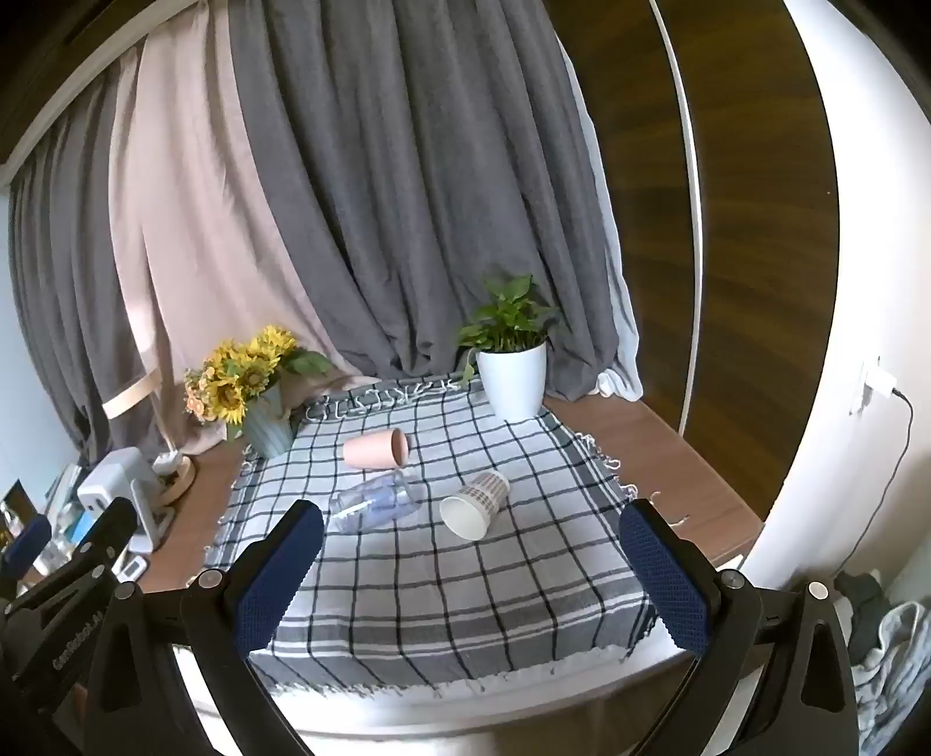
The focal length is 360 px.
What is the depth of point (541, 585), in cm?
38.5
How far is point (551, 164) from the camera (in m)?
0.542
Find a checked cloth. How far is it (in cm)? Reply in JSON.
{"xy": [402, 605], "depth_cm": 38.5}
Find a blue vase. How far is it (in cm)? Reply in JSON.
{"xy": [266, 426], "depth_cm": 67.8}
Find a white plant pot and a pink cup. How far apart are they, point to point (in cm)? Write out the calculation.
White plant pot: pixel (515, 376), depth ≈ 65.6 cm
Pink cup: pixel (383, 450), depth ≈ 60.0 cm
Offset across the image ≈ 26.7 cm
Depth offset = 65.6 - 60.0 = 5.6 cm
Straight-line distance = √(offset across the image² + depth offset²) = √(26.7² + 5.6²) = 27.3 cm
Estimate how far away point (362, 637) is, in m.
0.345
